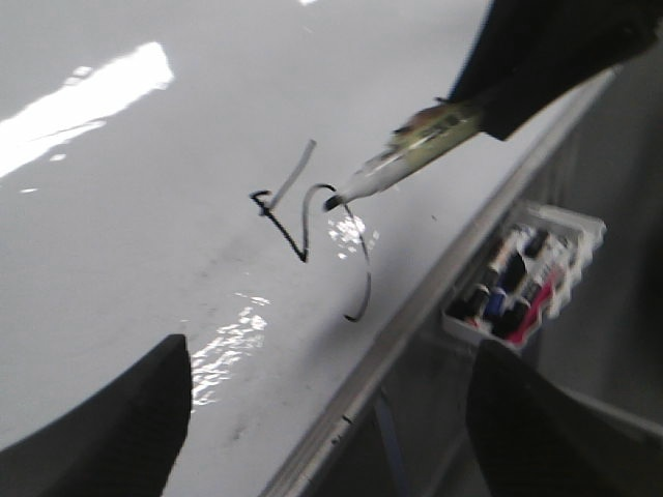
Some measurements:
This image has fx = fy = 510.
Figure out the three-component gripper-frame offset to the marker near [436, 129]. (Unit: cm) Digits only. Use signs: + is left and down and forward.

[-4.7, -3.4, +12.3]

